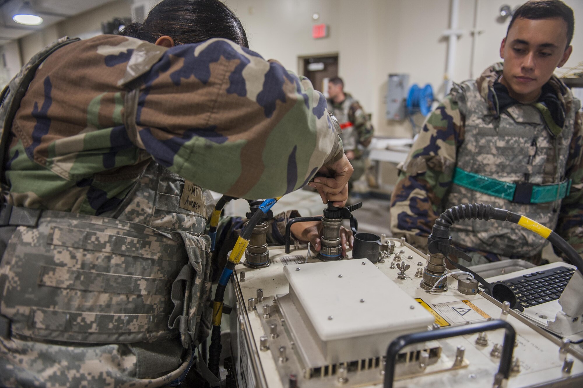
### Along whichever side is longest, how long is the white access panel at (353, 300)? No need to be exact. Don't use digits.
Twenty-two centimetres

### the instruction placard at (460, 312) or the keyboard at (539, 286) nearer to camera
The instruction placard

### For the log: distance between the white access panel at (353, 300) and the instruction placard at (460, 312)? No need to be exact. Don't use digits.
Twenty-two centimetres

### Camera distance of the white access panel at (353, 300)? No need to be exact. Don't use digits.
Sixty-one centimetres

